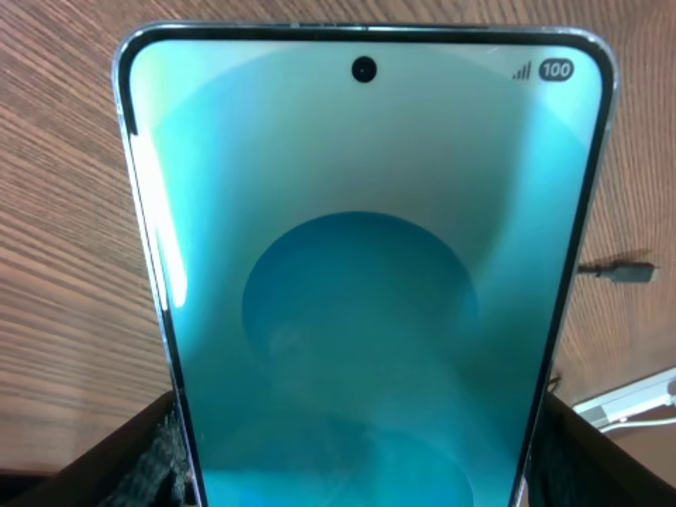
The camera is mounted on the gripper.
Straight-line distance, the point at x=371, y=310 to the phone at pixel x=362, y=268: 0.8 centimetres.
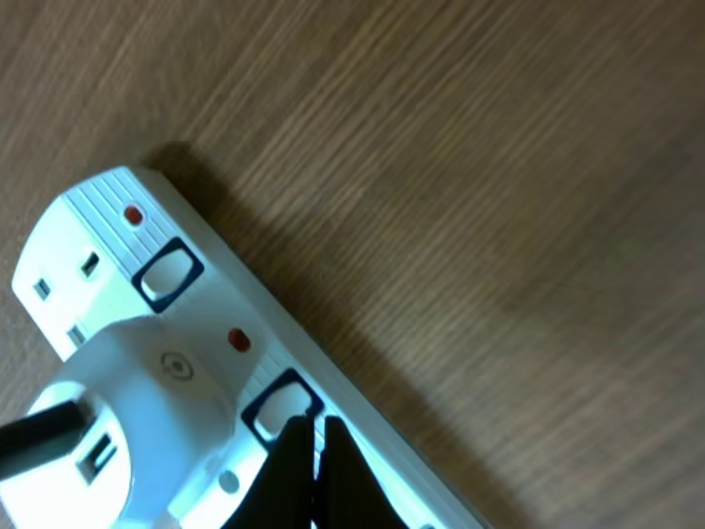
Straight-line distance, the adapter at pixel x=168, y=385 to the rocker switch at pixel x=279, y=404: 3.5 centimetres.
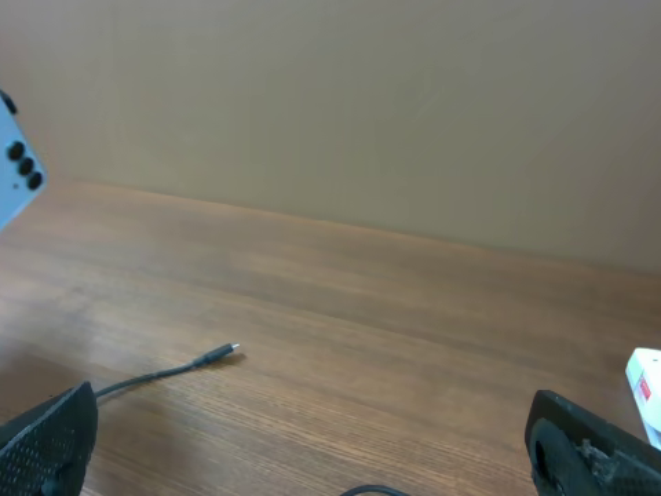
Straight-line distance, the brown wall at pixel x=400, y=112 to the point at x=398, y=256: 18.2 centimetres.
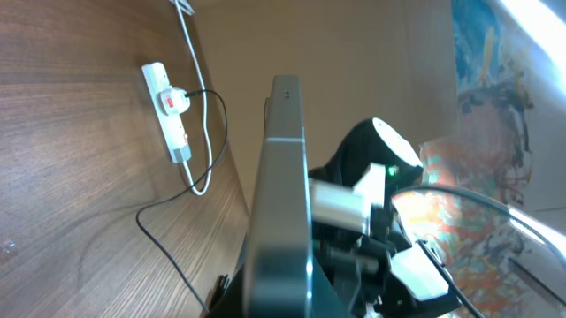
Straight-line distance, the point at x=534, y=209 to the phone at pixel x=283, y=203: 342.6 centimetres.
